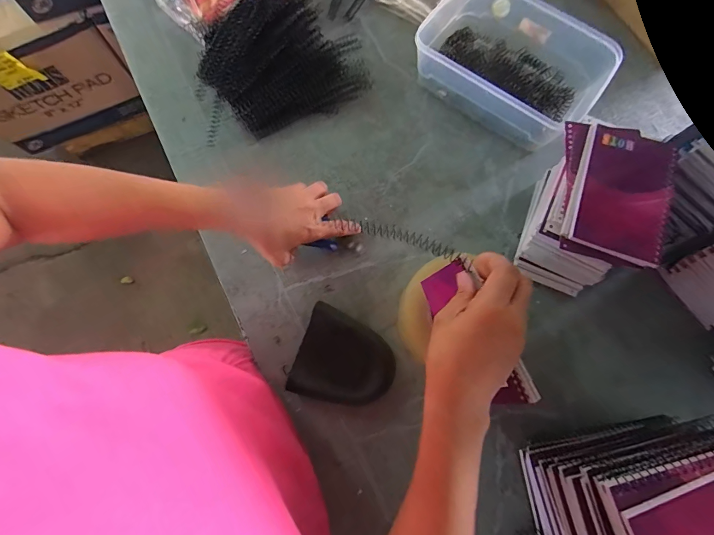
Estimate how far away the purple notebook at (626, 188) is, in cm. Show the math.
Endpoints: (637, 130), (606, 254)
Physical size ≈ 12.3 cm
Size in the image = √((637 − 606)² + (254 − 130)²) = 128 px
Focal length ≈ 360 px
Depth = focal length × physical size ÷ size in the image = 360 × 12.3 ÷ 128 = 34.6 cm
